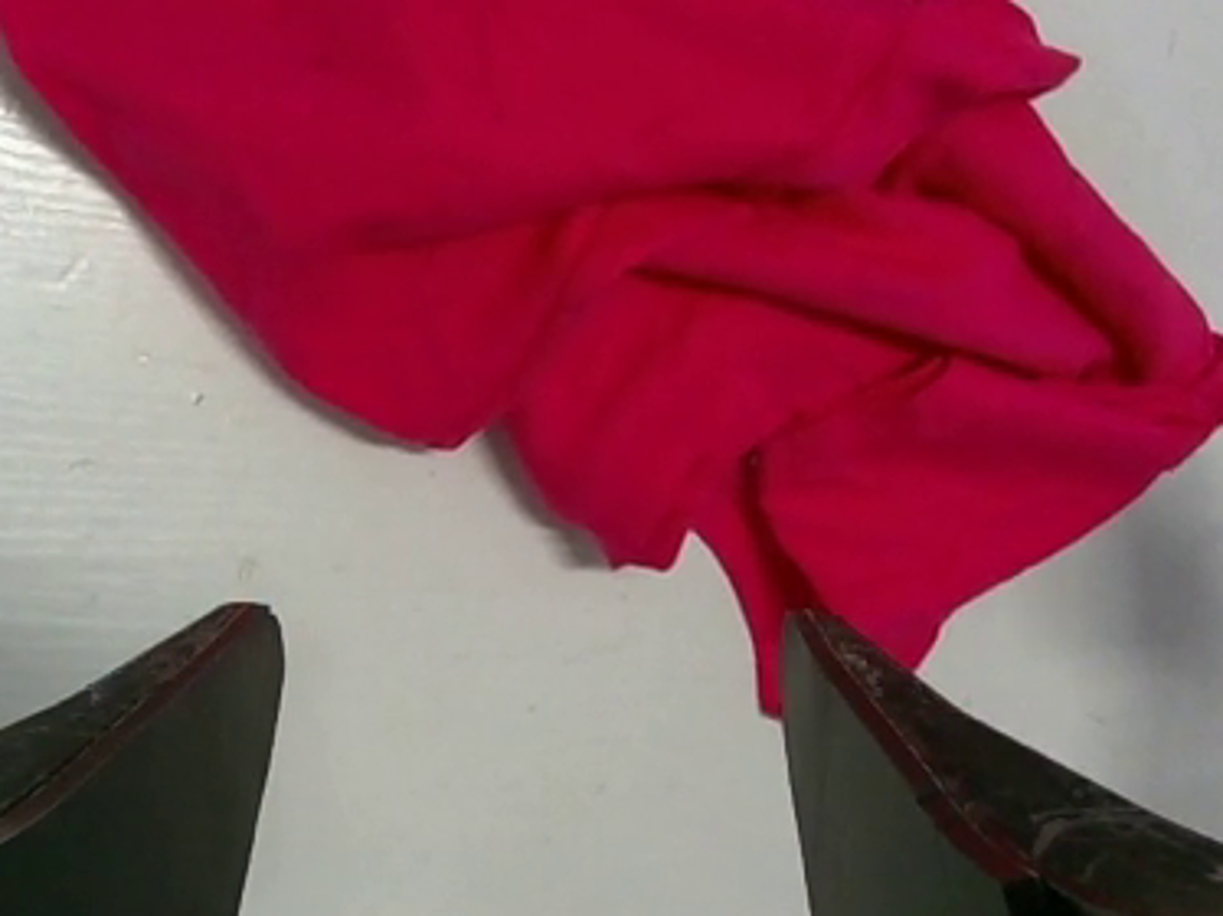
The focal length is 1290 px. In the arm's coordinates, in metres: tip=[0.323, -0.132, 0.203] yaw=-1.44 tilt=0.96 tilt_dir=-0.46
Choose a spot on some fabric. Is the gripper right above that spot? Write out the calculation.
Fabric: at (613, 142)
Spot straight below the gripper: (53, 479)
Gap right in the picture ≈ 0.116 m
Gap up in the picture ≈ 0.078 m
Picture right, in the arm's axes = (cos(yaw), sin(yaw)) = (cos(-1.44), sin(-1.44)) = (0.130, -0.991)
Picture up, in the arm's axes = (-sin(yaw), cos(yaw)) = (0.991, 0.130)
Move = gap right · picture right + gap up · picture up = 0.116 · (0.130, -0.991) + 0.078 · (0.991, 0.130) = (0.092, -0.105) m
Target = tip + move = (0.323, -0.132) + (0.092, -0.105) = (0.415, -0.237) m
Length of the move = √(0.092² + (-0.105)²) = 0.140 m
Lined up (within 0.02 m)? 0.140 ≥ 0.02, so no
